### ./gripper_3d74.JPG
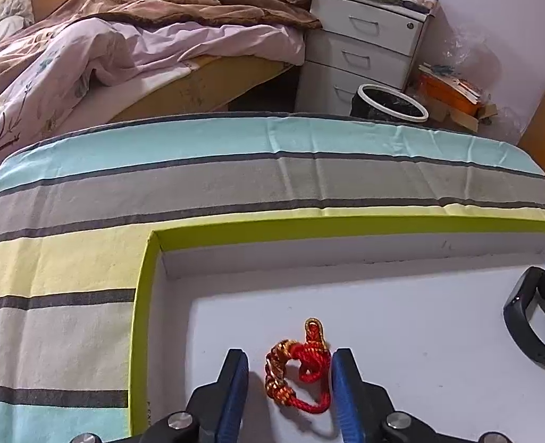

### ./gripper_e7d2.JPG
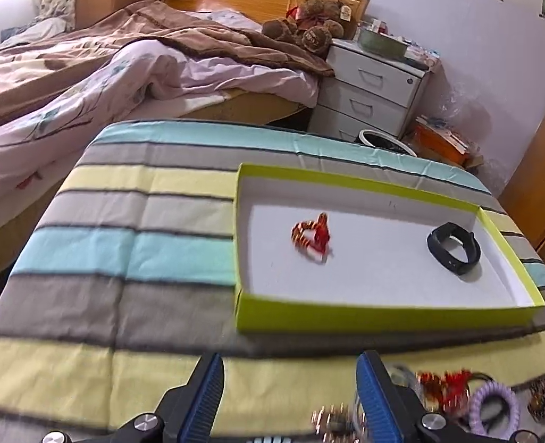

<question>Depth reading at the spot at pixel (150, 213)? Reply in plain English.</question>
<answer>260 millimetres from the camera.</answer>
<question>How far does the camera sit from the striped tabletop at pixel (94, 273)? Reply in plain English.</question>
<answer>Its depth is about 197 millimetres.</answer>
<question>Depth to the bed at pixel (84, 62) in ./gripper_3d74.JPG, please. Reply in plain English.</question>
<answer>468 millimetres, roughly.</answer>
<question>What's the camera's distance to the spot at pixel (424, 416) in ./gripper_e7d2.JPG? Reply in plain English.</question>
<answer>It's about 67 millimetres away.</answer>
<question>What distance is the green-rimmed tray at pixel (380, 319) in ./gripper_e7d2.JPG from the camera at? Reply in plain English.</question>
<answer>Estimated at 193 millimetres.</answer>
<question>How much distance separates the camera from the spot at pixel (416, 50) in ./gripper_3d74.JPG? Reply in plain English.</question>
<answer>965 millimetres or so.</answer>
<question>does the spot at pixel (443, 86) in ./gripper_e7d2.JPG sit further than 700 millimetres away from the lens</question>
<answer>Yes.</answer>
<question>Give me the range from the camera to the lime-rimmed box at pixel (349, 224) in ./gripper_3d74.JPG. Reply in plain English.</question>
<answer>About 152 millimetres.</answer>
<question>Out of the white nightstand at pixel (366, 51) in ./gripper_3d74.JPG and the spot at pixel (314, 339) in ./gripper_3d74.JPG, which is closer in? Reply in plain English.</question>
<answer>The spot at pixel (314, 339) in ./gripper_3d74.JPG.</answer>
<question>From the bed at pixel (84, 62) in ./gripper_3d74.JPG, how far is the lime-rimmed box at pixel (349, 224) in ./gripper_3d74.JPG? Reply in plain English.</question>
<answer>Estimated: 575 millimetres.</answer>
